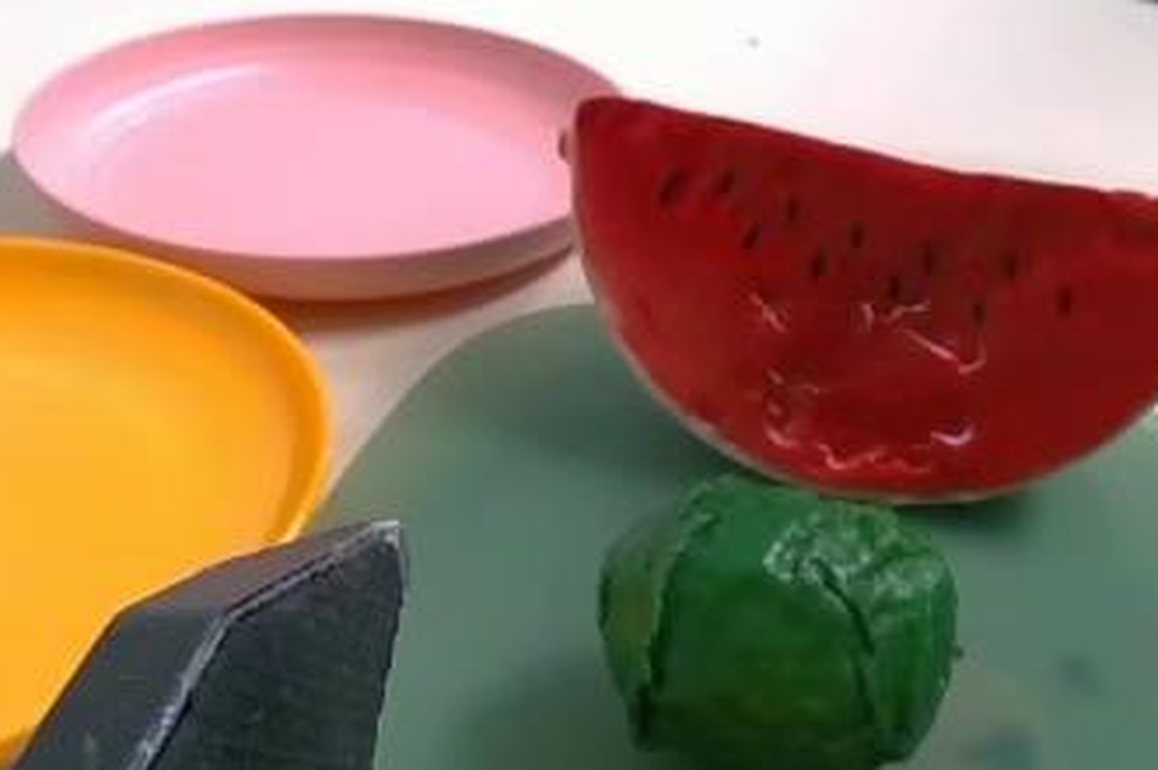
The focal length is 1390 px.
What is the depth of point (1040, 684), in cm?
28.9
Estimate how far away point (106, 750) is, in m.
0.06
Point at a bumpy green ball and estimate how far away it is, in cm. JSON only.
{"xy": [774, 617], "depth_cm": 22.9}
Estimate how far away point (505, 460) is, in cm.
33.5
